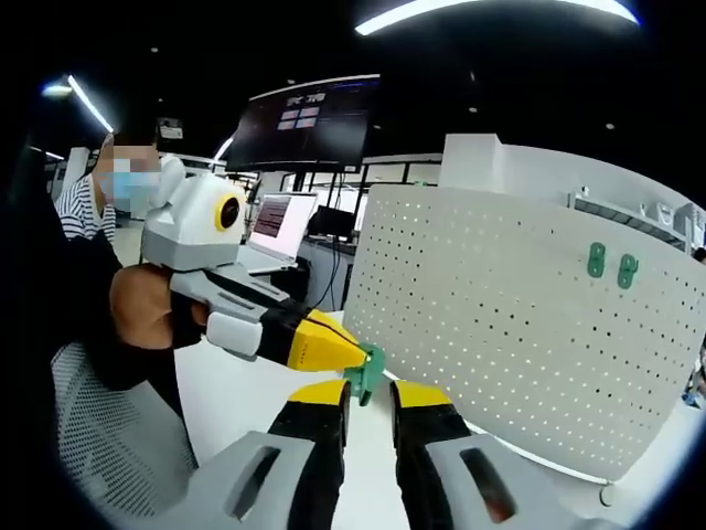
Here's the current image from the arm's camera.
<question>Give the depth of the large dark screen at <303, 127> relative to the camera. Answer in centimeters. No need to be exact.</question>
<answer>63cm</answer>
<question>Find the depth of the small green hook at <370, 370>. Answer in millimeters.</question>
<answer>142mm</answer>
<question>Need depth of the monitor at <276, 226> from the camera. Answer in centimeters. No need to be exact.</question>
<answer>80cm</answer>
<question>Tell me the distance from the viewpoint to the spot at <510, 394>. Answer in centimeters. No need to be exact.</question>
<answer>26cm</answer>
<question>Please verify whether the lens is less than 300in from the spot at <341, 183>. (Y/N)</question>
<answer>Y</answer>
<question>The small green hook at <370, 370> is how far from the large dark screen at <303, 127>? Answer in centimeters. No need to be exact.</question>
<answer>74cm</answer>
